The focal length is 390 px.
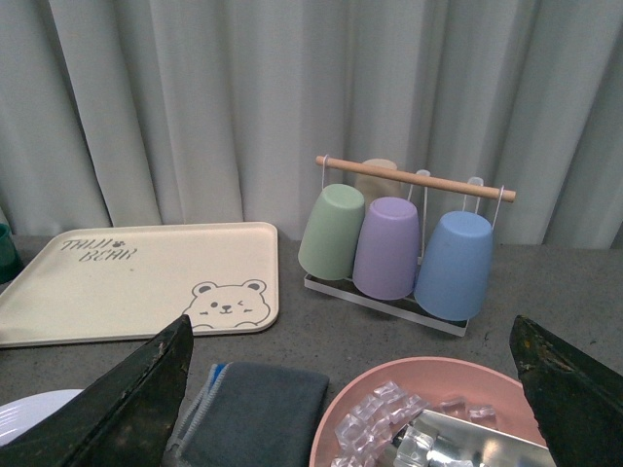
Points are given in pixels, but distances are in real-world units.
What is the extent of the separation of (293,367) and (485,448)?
0.716 feet

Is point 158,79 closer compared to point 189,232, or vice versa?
point 158,79

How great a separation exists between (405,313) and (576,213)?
0.40m

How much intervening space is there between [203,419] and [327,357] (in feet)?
0.51

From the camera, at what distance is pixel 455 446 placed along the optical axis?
295 millimetres

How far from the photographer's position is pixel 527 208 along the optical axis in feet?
2.17

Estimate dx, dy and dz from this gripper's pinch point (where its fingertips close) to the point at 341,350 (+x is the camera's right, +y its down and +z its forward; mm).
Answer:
(27, 113, 367)

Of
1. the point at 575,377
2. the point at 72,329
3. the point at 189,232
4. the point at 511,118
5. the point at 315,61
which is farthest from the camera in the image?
the point at 189,232

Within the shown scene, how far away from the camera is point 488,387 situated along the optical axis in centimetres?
31.8

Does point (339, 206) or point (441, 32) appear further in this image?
point (441, 32)

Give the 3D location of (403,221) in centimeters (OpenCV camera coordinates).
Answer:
(9.8, -1.8, 41.7)

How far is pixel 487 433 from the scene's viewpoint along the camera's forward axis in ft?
0.94

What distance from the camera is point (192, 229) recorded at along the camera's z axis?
2.287 ft

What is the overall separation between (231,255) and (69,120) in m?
0.32

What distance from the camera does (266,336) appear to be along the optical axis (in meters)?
0.49

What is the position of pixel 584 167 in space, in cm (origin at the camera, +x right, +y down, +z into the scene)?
(44.5, -11.5, 62.6)

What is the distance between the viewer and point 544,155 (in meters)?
0.61

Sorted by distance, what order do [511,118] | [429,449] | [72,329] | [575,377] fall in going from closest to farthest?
[575,377] < [429,449] < [72,329] < [511,118]

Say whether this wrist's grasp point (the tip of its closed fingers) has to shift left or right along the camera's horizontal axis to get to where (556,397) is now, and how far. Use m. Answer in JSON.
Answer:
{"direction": "right", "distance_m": 0.045}

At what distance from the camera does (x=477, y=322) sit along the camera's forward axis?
0.51 metres

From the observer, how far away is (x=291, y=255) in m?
0.65

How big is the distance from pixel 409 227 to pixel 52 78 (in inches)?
21.22

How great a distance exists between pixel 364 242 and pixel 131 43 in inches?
17.12

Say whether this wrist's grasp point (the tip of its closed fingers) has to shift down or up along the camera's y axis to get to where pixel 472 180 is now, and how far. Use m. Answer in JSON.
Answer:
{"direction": "up", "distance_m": 0.099}

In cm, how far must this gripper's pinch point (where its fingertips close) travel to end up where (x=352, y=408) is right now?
24.9

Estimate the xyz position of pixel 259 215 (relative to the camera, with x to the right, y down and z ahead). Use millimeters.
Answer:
(-95, -41, 701)

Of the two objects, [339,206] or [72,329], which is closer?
[339,206]
